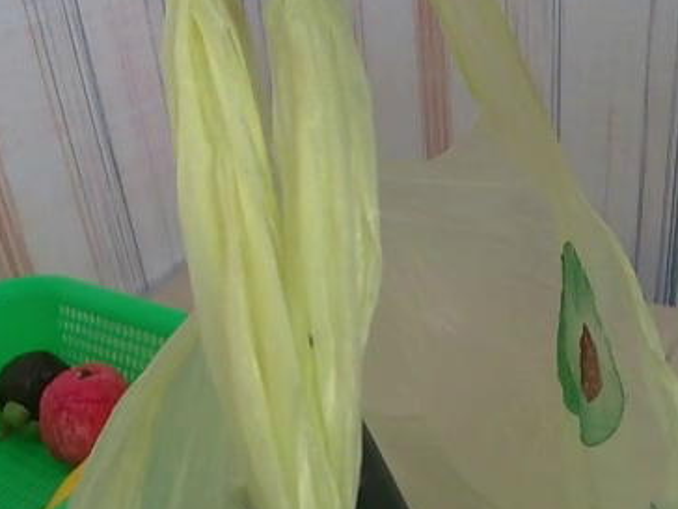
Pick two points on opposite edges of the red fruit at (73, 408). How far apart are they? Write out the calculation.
True size ≈ 6.6 cm
Opposite edges: (50, 451), (99, 364)
Size in pixels = √((99 - 50)² + (451 - 364)²) = 100 px
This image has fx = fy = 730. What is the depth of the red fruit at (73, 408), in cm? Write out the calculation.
Distance from the camera = focal length · true size / size in pixels = 730 · 6.6 / 100 = 48.2 cm
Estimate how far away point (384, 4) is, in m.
0.702
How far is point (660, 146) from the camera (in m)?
0.623
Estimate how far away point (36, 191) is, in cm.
65.4
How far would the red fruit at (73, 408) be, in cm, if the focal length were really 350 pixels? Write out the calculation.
Distance from the camera = focal length · true size / size in pixels = 350 · 6.6 / 100 = 23.1 cm
